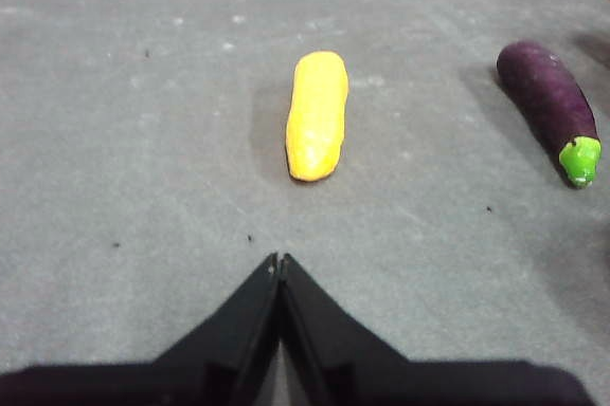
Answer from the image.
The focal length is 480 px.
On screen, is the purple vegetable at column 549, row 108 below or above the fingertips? The purple vegetable at column 549, row 108 appears above the fingertips in the picture.
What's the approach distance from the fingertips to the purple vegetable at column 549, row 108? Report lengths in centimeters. I'd say 22.2 cm.
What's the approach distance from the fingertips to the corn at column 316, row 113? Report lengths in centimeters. I'd say 18.9 cm.
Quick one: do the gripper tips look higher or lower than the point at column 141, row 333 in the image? In the image, the gripper tips appear higher than the point at column 141, row 333.
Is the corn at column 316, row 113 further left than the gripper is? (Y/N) N
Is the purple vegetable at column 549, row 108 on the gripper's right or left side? right
